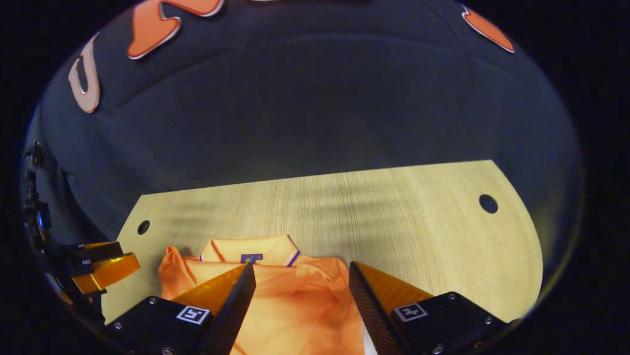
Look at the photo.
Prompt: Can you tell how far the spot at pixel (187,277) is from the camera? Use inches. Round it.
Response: 8 inches

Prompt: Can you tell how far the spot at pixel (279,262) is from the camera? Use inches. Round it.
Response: 9 inches

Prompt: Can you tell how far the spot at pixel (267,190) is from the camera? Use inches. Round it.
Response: 15 inches

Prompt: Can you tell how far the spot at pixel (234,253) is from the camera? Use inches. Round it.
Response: 10 inches

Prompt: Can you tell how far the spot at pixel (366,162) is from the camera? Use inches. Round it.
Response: 14 inches

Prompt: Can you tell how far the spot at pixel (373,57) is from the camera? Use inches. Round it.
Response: 7 inches

